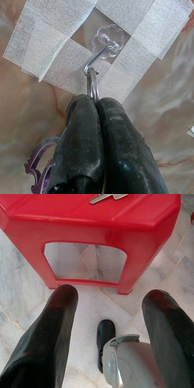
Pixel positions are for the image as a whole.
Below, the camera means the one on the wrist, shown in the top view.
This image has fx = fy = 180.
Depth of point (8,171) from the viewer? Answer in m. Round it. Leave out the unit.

0.16

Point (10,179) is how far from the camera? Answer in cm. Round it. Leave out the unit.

16

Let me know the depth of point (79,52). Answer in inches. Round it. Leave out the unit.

4

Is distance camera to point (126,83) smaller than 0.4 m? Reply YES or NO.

YES

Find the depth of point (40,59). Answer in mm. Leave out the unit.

107

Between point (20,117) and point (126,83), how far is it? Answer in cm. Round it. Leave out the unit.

9

